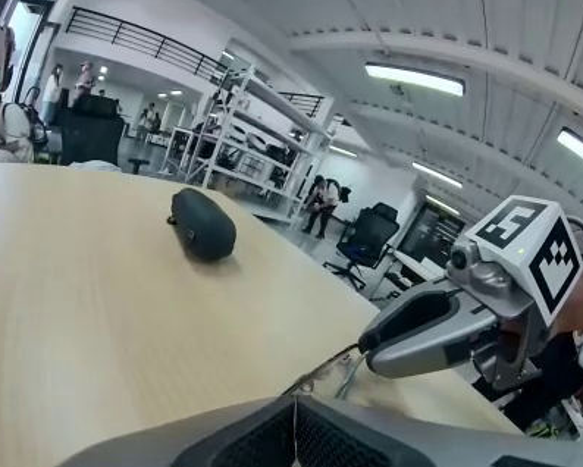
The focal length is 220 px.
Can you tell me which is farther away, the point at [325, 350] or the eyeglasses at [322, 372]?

The point at [325, 350]

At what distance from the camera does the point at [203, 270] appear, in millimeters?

244 millimeters

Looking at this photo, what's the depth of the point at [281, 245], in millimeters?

463 millimeters

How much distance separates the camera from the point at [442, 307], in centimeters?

17.6 centimeters

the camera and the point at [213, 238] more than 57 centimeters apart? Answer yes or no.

No

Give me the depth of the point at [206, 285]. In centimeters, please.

22.0 centimeters

